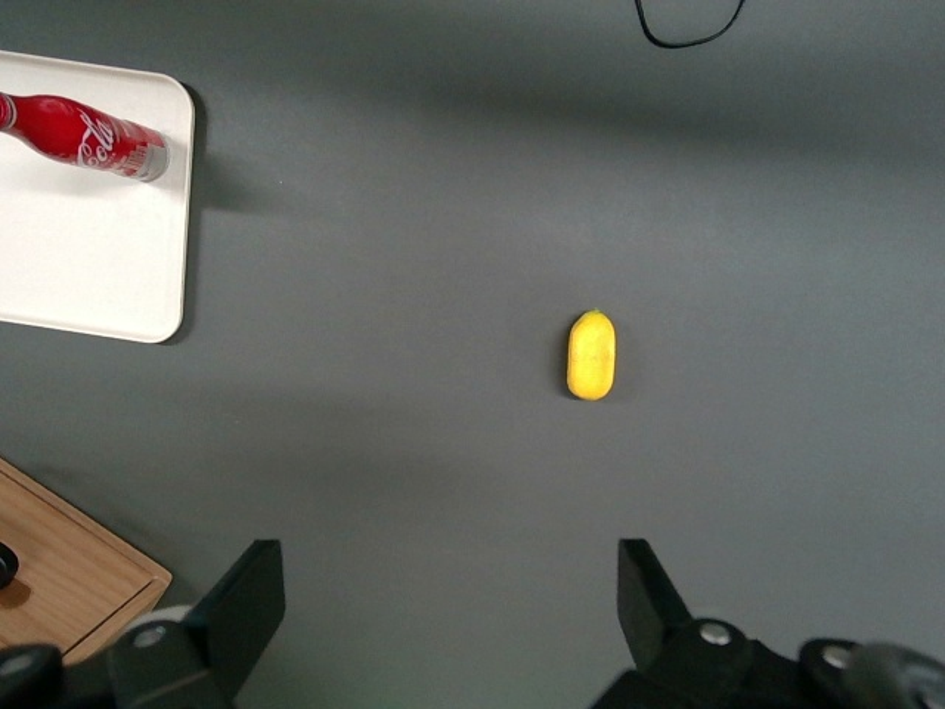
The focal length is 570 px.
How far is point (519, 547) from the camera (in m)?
0.62
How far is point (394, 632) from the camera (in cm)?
64.4
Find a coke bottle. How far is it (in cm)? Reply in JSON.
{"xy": [81, 135], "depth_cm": 46.0}
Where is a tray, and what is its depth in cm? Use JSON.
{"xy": [89, 250], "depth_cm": 58.6}
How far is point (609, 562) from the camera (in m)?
0.62
